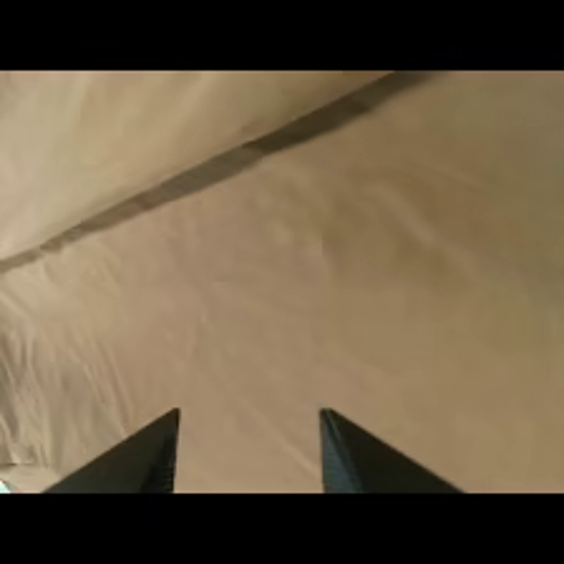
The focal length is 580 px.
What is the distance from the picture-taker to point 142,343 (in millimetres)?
379

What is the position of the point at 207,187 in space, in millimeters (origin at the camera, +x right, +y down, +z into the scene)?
(-19, -63, 289)

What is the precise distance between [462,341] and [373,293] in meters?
0.040

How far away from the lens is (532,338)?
195 millimetres

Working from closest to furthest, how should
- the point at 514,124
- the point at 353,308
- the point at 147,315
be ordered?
1. the point at 514,124
2. the point at 353,308
3. the point at 147,315

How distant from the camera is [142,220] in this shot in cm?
33.9

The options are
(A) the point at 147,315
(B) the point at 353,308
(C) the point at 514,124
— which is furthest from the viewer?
(A) the point at 147,315

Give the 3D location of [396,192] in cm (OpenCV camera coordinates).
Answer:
(5.6, -4.5, 21.4)

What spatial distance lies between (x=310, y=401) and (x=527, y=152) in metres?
0.149

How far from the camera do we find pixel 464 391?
219 millimetres

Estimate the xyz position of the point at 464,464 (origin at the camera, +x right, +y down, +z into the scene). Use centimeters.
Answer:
(8.7, 6.0, 22.9)

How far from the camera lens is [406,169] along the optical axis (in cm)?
20.9

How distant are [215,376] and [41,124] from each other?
211 mm

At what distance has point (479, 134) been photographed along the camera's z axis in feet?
0.612

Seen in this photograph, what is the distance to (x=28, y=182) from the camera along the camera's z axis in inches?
16.87

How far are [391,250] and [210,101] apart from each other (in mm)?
114

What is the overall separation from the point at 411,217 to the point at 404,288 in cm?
2.8

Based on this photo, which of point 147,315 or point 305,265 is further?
point 147,315

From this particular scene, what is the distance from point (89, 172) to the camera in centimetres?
36.6

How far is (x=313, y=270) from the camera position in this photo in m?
0.256

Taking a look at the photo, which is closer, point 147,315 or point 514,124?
point 514,124

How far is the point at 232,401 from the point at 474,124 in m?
0.196

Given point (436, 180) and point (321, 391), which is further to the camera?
point (321, 391)
